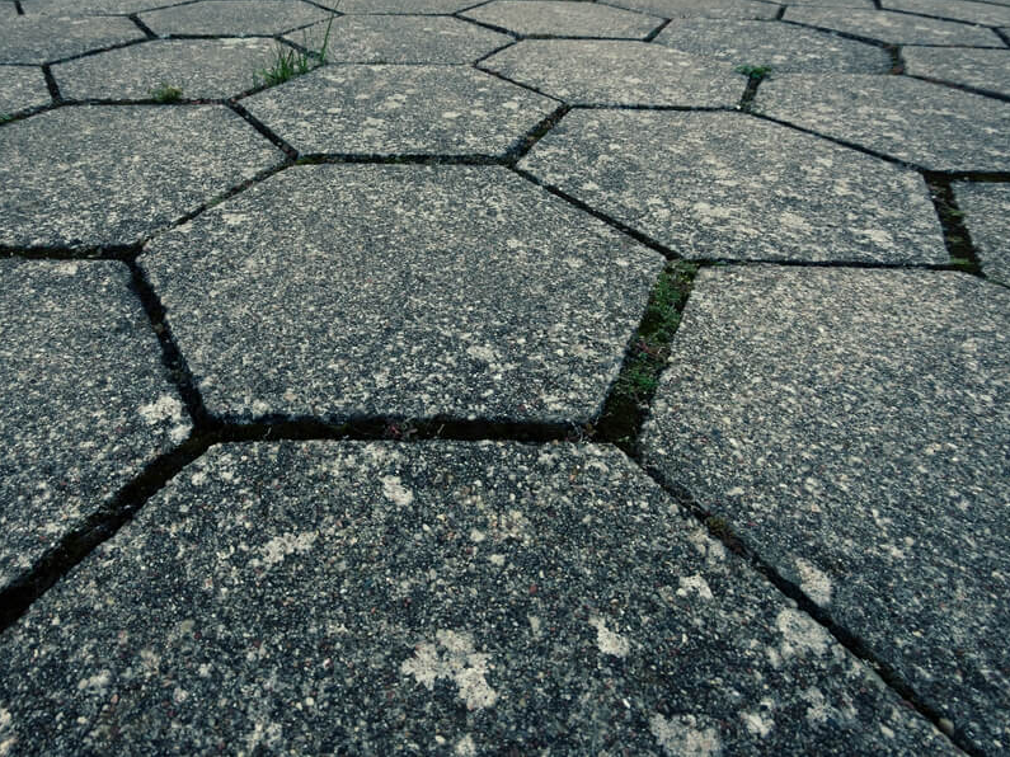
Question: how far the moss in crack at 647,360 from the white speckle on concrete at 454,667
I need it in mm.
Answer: Just about 218 mm.

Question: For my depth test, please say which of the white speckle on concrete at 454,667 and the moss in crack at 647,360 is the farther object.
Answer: The moss in crack lies farther out.

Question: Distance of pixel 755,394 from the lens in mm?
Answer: Looks like 423 mm.

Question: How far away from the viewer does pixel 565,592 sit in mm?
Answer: Roughly 336 mm from the viewpoint.

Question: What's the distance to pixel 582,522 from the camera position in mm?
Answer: The depth is 361 mm.

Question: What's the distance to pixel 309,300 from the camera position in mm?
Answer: Roughly 490 mm from the viewpoint.

